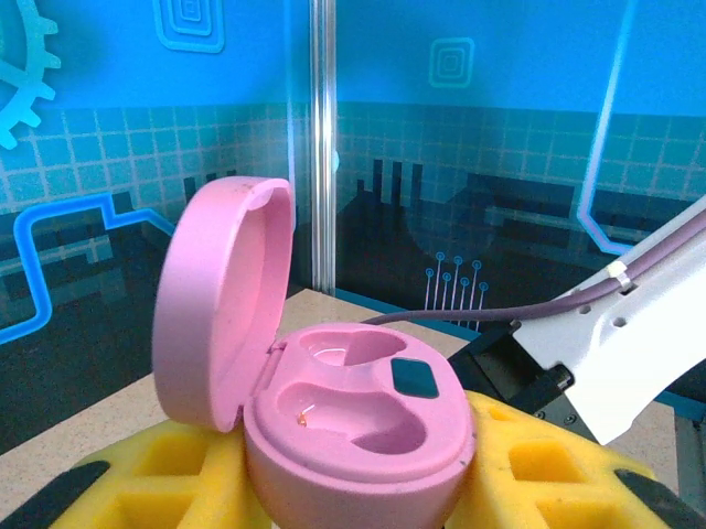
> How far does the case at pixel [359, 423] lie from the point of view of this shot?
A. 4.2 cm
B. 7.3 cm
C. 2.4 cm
B. 7.3 cm
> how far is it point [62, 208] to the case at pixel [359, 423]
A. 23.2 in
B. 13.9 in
A. 23.2 in
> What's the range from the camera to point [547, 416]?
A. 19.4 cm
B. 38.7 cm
A. 19.4 cm
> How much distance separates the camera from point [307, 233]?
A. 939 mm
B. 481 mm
A. 939 mm
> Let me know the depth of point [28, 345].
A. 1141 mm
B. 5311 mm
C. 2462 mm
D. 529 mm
D. 529 mm
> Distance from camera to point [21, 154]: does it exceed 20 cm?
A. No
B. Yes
B. Yes
